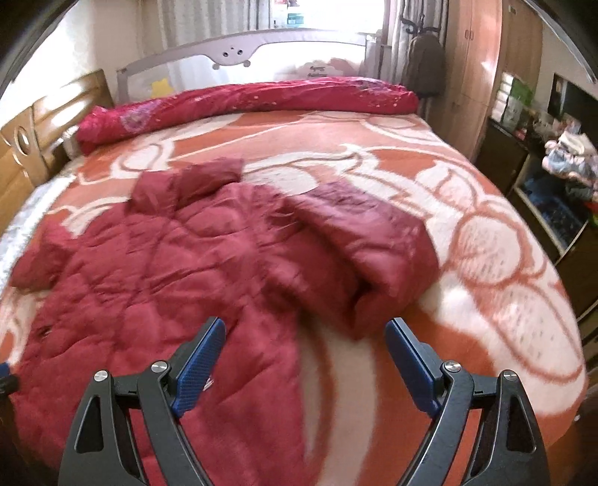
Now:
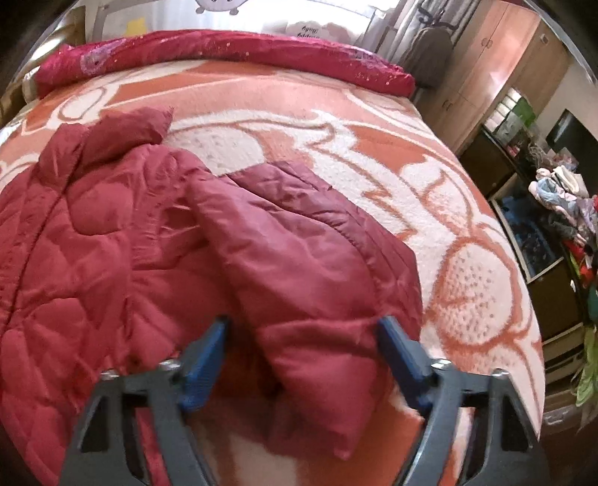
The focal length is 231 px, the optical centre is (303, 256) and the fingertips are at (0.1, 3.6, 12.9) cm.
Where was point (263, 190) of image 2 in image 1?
[327, 197]
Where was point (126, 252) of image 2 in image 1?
[248, 240]
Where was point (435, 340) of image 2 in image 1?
[456, 282]
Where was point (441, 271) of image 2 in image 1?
[454, 237]
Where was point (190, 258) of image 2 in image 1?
[295, 236]
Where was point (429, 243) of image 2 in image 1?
[442, 221]
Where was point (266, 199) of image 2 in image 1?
[333, 200]
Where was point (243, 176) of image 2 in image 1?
[314, 192]
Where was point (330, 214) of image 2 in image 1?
[368, 202]
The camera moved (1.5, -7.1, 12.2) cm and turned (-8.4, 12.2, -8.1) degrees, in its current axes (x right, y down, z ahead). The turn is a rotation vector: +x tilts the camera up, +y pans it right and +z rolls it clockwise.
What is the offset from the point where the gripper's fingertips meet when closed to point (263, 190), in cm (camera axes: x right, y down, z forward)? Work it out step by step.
Match in image 1: (327, 197)
Lens distortion: too large to triangulate
Depth by eye: about 15.1 cm
Right of the camera: about -2.7 cm
Down from the camera: about -4.5 cm
From the fingertips = (right, down, depth) - fingertips = (-2.7, -4.5, 15.1) - (0.1, 3.6, 12.9) = (-2.8, -8.1, 2.2) cm
Would closing now pinch that exact spot? no
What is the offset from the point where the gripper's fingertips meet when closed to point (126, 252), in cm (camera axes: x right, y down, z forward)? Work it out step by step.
Match in image 1: (248, 240)
Lens distortion: too large to triangulate
Depth by eye: about 13.7 cm
Right of the camera: about -13.4 cm
Down from the camera: about -0.3 cm
From the fingertips = (right, down, depth) - fingertips = (-13.4, -0.3, 13.7) - (0.1, 3.6, 12.9) = (-13.5, -3.9, 0.8) cm
Would closing now pinch that exact spot? no
